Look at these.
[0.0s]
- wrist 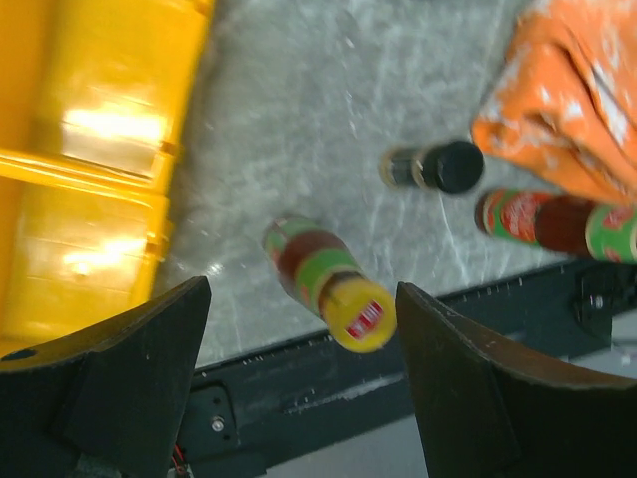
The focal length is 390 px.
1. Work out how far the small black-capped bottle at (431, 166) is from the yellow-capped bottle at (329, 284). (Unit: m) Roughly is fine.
0.13
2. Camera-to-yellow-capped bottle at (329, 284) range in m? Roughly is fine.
0.20
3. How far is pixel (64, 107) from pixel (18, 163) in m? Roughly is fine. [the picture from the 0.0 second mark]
0.09
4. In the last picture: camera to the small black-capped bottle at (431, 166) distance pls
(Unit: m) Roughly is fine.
0.28
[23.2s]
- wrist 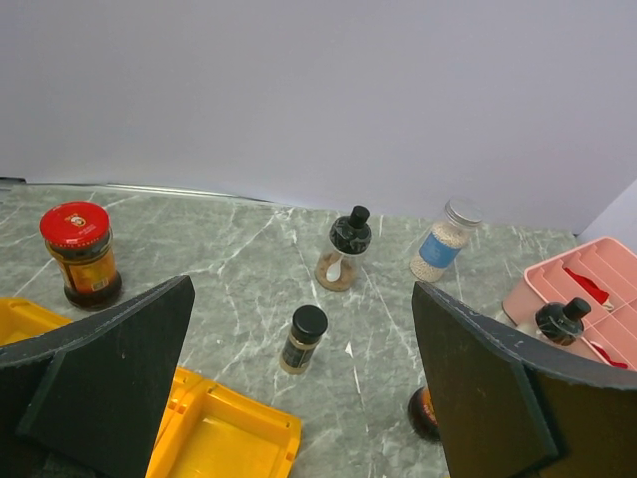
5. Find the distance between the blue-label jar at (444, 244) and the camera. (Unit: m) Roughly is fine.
0.61
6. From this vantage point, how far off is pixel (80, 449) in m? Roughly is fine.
0.08
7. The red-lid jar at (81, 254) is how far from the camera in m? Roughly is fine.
0.42
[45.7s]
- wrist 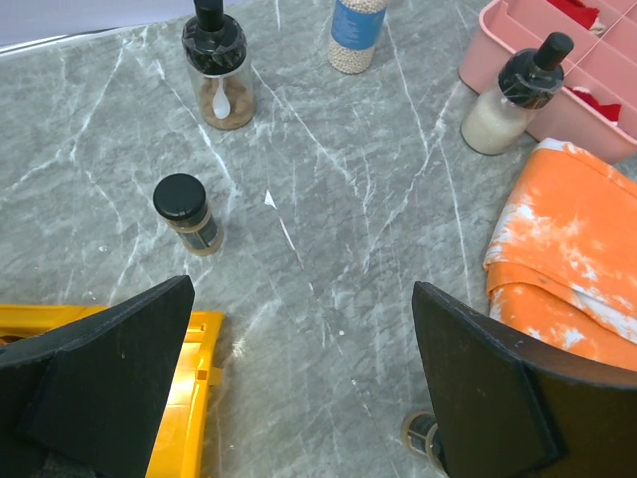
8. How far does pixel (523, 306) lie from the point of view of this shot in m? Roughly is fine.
0.36
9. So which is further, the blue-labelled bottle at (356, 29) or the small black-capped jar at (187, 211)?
blue-labelled bottle
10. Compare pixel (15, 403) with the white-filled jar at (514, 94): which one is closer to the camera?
pixel (15, 403)
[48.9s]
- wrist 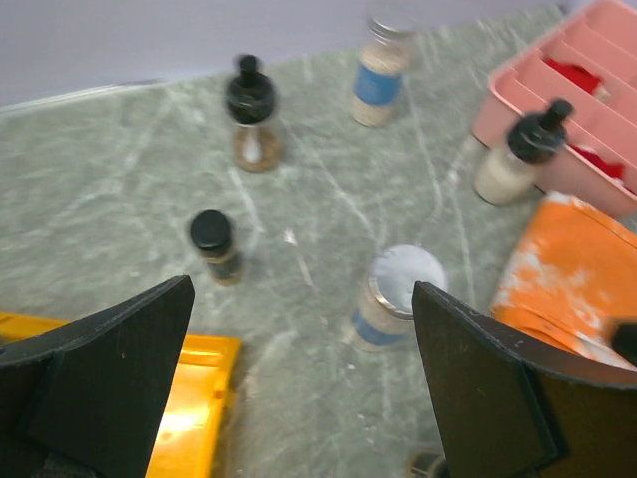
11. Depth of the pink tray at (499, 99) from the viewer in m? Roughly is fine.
0.47
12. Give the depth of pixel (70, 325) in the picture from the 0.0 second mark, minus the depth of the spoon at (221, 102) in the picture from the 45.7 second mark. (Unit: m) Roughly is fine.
-0.09
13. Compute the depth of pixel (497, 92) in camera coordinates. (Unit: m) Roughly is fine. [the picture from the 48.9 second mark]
0.50
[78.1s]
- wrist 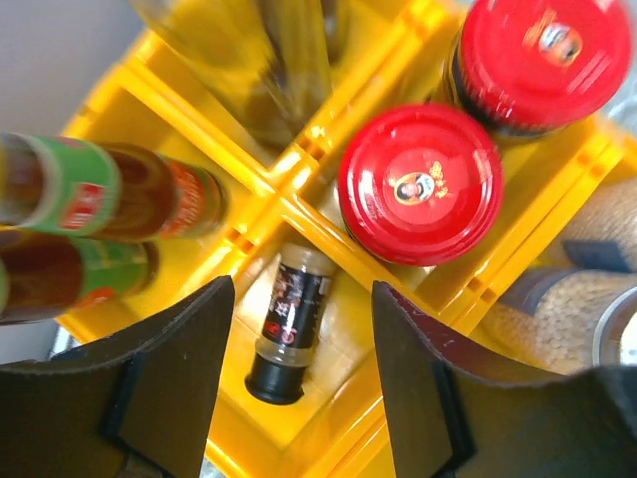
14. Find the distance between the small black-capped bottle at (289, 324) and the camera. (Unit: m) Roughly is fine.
0.25
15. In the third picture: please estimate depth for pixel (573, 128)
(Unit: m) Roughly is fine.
0.43
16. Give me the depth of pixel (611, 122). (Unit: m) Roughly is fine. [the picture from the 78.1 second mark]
0.28
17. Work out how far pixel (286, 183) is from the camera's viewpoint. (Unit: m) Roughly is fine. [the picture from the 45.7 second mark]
0.44
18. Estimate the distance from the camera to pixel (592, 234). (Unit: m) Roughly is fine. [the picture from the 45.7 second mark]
0.41
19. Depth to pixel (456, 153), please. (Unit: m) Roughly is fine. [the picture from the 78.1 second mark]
0.15
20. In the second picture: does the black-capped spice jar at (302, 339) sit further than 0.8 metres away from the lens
no
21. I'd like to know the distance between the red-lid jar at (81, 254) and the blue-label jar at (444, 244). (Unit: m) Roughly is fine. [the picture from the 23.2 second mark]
0.49
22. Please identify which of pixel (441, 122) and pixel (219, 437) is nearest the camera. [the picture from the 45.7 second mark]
pixel (219, 437)
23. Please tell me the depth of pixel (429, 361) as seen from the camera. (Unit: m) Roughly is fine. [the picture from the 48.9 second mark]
0.13
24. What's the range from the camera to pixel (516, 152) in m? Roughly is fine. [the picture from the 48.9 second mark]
0.43
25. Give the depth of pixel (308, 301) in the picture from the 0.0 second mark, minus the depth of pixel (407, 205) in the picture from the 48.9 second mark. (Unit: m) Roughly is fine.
-0.28
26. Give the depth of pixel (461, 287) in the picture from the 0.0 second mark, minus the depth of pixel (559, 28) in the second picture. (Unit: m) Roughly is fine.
-0.13
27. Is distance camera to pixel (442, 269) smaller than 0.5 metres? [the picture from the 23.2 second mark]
no
